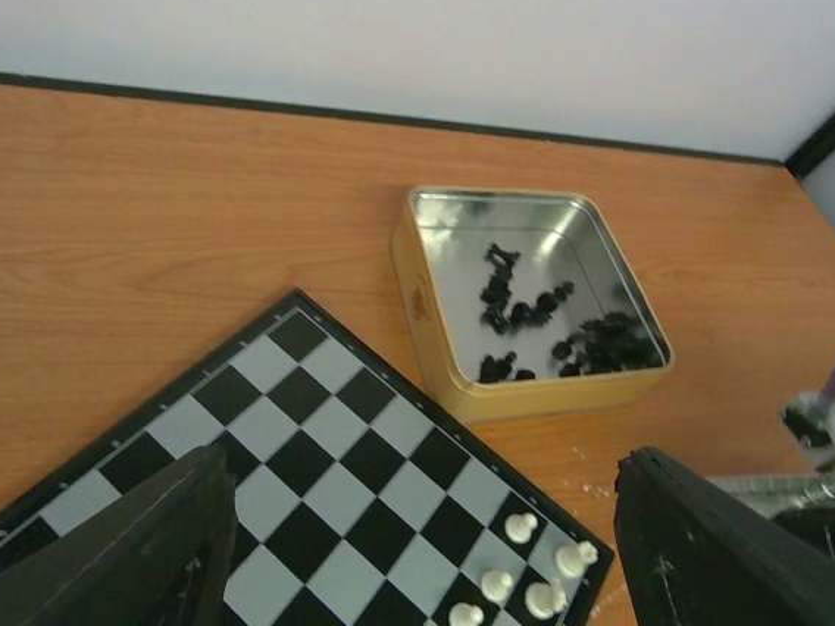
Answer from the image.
In the camera on the hand, the board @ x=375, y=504 is how much up or down from the gripper center line in cm?
=> Down by 19.8 centimetres
Camera view: the board left or right of the gripper?
=> Left
What is the remaining forward travel for the fingers to reach the board in cm?
=> About 18.3 centimetres
